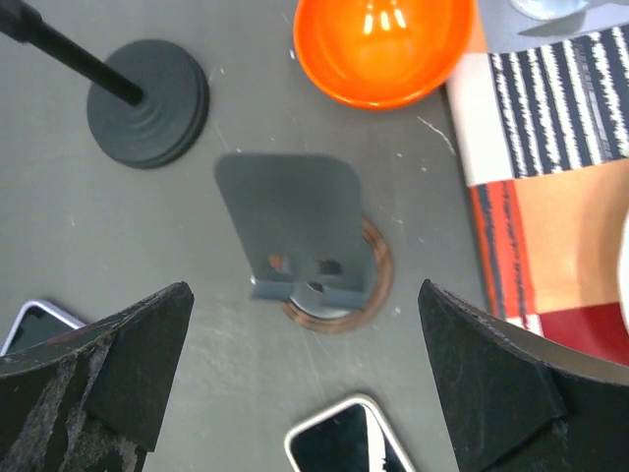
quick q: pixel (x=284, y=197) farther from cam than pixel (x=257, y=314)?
No.
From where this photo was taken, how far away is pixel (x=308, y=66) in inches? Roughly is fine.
Its depth is about 10 inches.
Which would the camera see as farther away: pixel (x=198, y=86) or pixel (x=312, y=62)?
Pixel (x=198, y=86) is further.
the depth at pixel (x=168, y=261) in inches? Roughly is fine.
The depth is 13 inches.
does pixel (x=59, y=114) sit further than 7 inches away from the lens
Yes.
